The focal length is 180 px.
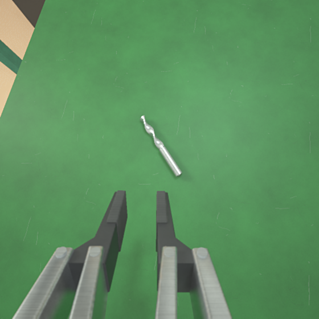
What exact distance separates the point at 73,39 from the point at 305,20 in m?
0.361

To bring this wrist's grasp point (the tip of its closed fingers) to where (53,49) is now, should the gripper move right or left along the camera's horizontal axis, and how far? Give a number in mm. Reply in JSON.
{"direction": "left", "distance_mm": 159}

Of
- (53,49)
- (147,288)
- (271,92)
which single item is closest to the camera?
(147,288)

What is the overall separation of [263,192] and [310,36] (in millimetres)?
243

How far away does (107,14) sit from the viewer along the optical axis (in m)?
0.295

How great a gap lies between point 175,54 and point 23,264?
13.82 inches

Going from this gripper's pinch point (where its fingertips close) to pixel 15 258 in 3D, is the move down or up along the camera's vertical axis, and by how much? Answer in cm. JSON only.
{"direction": "down", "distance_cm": 9.1}

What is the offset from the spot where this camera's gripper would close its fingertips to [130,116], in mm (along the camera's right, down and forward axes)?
(-28, -94, 122)

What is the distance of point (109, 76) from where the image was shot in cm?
26.9

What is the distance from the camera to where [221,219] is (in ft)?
0.705

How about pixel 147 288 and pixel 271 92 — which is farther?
pixel 271 92

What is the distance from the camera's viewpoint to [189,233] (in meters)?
0.214

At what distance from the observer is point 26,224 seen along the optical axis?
0.229 meters

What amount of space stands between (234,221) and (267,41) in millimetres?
264

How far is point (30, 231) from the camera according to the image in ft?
0.745

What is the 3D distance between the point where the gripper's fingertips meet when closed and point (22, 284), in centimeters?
21.0

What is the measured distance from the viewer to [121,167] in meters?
0.237

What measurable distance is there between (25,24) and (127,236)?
2.090 metres

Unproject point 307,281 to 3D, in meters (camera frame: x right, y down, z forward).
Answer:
(0.162, 0.134, 0.195)

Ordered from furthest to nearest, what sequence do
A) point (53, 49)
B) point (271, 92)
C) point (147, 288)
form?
point (53, 49), point (271, 92), point (147, 288)

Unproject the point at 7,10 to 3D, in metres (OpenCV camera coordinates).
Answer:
(-1.327, -1.292, 1.546)

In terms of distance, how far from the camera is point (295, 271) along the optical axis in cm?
19.8

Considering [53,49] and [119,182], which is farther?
[53,49]

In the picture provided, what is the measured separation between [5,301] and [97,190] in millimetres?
165

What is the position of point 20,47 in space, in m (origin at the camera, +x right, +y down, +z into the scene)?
(-1.132, -0.913, 1.449)

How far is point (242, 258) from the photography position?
20.4 cm
